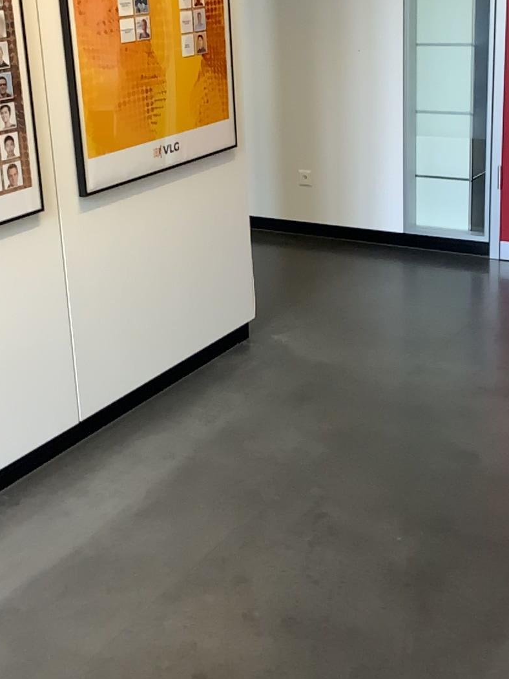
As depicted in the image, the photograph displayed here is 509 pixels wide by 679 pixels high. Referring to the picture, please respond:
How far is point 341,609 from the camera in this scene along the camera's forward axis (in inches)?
104

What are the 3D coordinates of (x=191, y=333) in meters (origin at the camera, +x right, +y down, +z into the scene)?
(-0.25, -0.02, 4.06)

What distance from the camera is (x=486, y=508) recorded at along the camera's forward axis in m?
3.06

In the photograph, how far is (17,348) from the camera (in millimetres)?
3239

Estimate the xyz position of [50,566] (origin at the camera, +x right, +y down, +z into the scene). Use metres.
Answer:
(-0.55, 0.61, 2.87)

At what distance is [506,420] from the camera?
359 cm

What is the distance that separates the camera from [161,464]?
133 inches

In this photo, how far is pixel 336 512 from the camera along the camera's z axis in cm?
307

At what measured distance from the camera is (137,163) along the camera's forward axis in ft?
11.7

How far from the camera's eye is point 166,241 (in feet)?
12.6

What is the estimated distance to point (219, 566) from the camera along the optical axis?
2.84m

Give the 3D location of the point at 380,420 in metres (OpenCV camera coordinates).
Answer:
(0.43, 0.28, 3.62)
